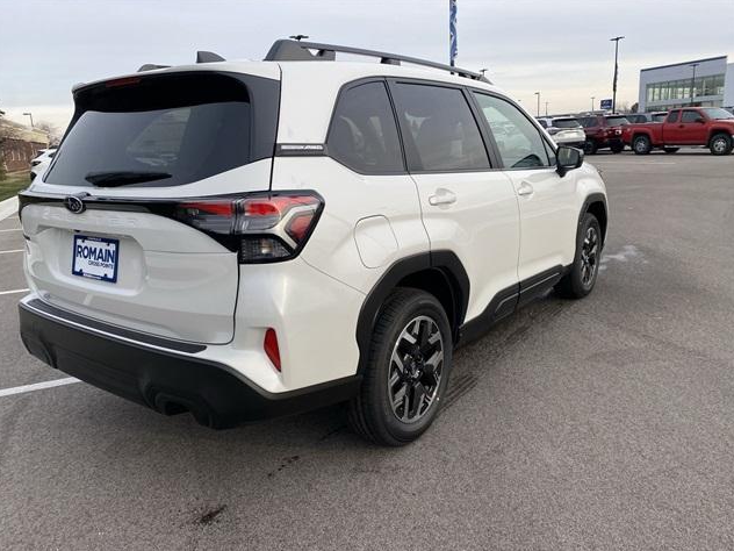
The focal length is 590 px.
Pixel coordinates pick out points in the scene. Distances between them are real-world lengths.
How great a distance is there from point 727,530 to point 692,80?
77.2m

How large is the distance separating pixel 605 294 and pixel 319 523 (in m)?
4.02

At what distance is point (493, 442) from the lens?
3.03m

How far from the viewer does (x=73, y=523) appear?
250cm

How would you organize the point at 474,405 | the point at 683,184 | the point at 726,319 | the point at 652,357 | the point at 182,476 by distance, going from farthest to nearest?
the point at 683,184 → the point at 726,319 → the point at 652,357 → the point at 474,405 → the point at 182,476

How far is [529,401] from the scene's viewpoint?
3.46 m

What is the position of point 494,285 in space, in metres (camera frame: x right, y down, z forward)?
(0.78, 0.06, 3.62)

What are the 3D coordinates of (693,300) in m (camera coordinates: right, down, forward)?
(2.93, 0.22, 5.31)

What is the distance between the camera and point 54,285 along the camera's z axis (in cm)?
288

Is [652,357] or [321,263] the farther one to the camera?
[652,357]

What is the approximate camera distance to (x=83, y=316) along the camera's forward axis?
107 inches

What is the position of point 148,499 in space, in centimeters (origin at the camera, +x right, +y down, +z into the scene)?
(-98, 100, 266)

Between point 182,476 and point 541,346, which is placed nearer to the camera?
point 182,476

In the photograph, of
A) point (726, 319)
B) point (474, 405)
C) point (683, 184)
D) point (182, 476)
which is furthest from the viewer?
point (683, 184)

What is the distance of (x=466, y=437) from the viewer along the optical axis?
121 inches

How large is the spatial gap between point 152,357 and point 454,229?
1.63 meters

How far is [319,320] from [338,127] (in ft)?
2.82

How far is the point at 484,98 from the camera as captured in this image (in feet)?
12.6

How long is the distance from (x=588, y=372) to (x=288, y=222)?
98.4 inches

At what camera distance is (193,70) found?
2.46m

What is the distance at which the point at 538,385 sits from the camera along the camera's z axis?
3.67 m

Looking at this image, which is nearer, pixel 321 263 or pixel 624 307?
pixel 321 263

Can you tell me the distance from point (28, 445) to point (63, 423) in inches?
9.7
